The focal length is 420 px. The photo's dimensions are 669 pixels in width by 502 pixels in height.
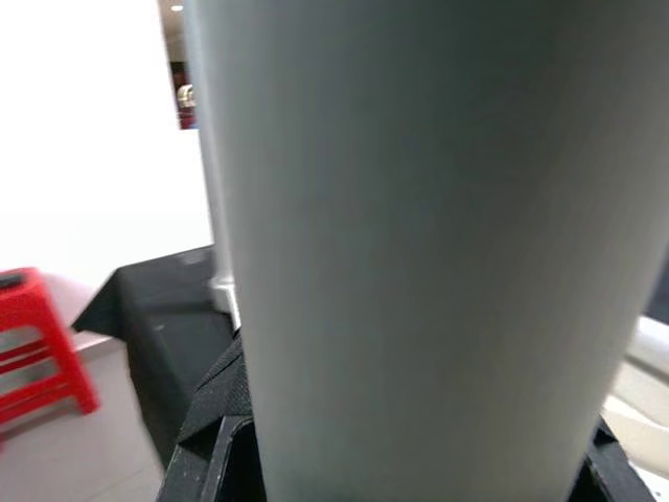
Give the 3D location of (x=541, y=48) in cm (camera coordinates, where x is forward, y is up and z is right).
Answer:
(3.6, 1.7, 1.8)

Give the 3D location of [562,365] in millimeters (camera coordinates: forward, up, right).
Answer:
(50, -14, 27)

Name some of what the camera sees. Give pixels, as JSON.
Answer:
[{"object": "red stool", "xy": [60, 349]}]

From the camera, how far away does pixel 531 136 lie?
0.04 meters

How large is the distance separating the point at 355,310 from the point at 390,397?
13 mm

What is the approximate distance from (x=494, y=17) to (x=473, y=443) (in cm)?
4.8

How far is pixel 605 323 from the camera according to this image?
0.162 ft

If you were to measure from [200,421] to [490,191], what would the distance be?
5.5 centimetres

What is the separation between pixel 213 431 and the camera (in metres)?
0.06

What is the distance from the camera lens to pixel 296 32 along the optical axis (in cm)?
3.8

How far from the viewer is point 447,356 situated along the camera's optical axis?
0.158ft

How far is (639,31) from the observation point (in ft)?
0.12

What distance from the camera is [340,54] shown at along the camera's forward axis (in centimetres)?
3.8

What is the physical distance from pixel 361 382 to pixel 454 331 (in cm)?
1.3

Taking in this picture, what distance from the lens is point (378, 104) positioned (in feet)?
0.13
